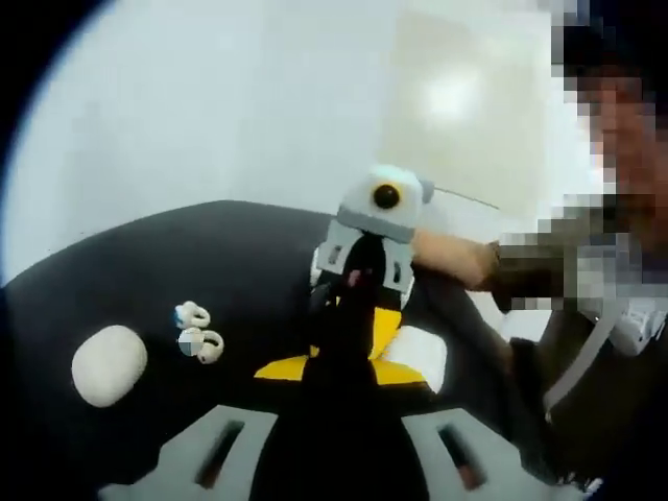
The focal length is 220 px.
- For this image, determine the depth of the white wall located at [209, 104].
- 45.5cm
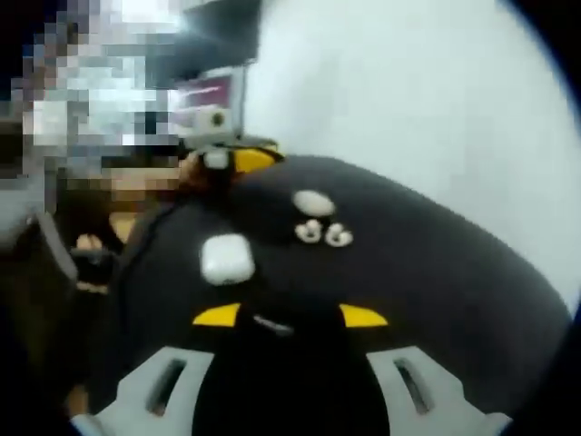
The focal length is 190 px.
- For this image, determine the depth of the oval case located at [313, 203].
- 27.3cm
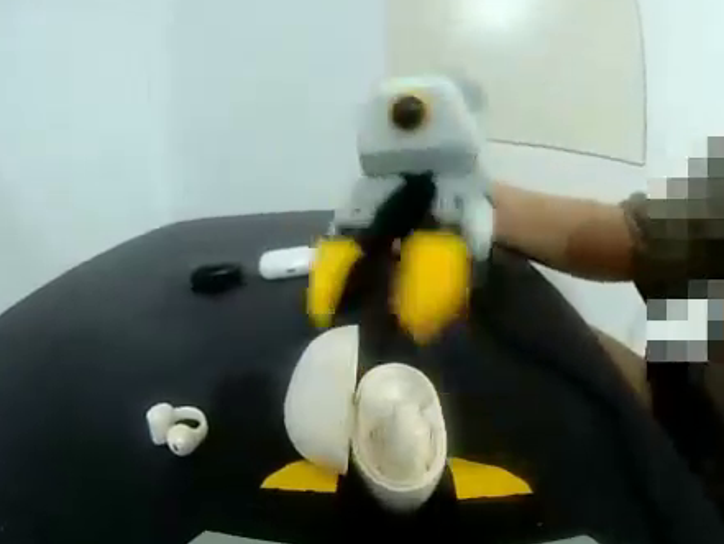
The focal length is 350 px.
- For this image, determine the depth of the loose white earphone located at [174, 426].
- 12.6cm
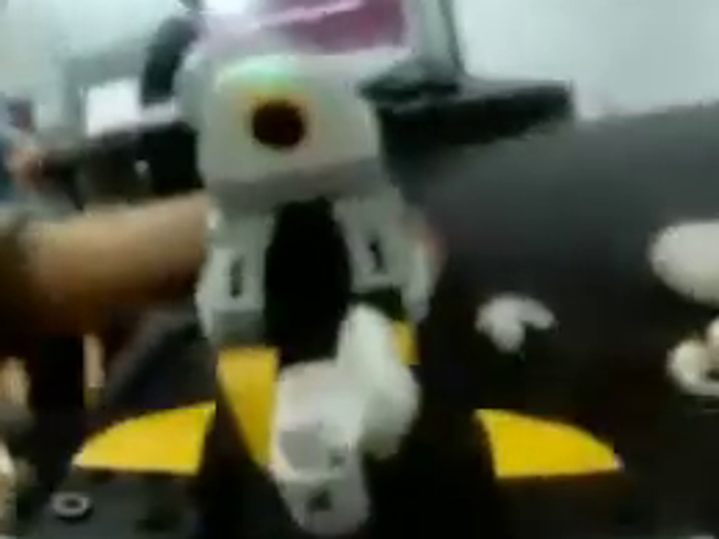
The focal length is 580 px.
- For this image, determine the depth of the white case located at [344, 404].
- 14.8cm
